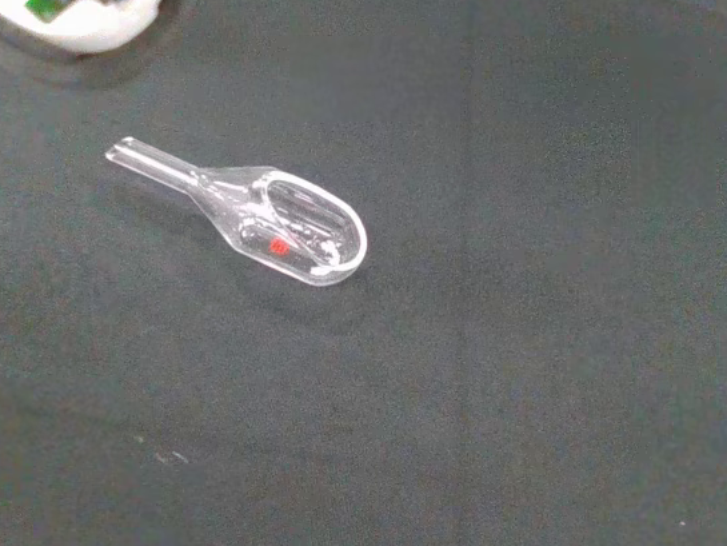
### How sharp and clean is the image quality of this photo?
The photo is somewhat soft and grainy, with limited fine detail.

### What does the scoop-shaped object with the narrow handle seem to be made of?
Clear glass

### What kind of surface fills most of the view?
It is a plain, dark grey surface with a few faint light marks.

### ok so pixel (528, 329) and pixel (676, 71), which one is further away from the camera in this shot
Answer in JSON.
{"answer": "pixel (676, 71)"}

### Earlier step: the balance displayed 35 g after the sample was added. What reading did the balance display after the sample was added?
The balance displayed 35 g.

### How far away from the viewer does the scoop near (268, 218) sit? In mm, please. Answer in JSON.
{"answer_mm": 323}

